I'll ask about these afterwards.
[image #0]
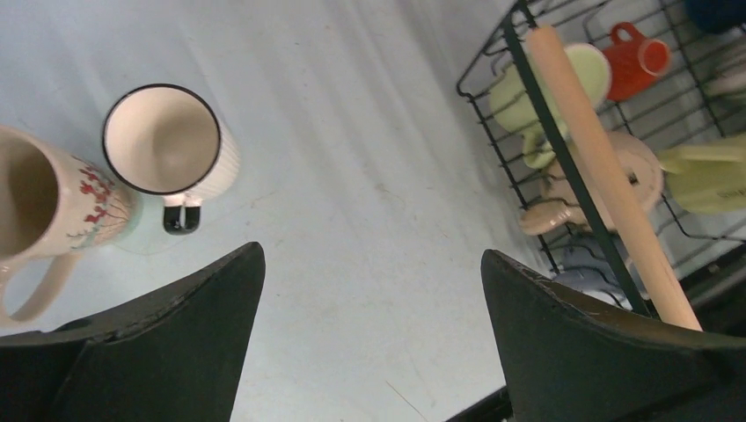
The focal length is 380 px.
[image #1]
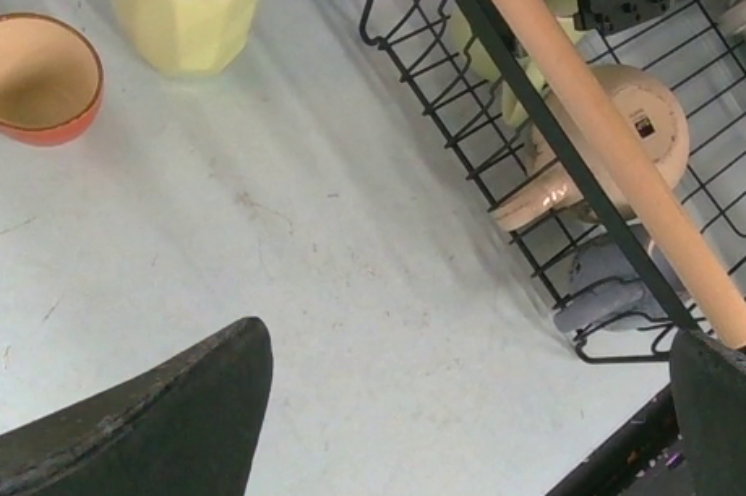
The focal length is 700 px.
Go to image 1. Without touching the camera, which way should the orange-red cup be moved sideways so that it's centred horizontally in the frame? right
